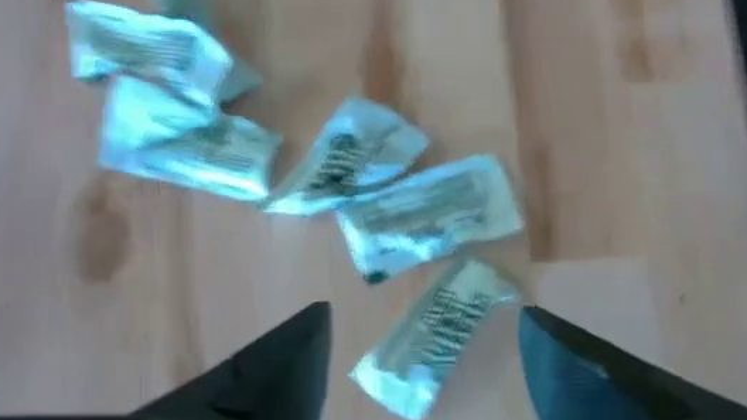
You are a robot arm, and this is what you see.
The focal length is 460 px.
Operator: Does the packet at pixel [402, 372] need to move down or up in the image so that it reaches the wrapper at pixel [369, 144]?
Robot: up
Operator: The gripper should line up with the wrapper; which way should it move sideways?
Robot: left
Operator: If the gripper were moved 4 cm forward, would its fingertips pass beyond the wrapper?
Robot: no
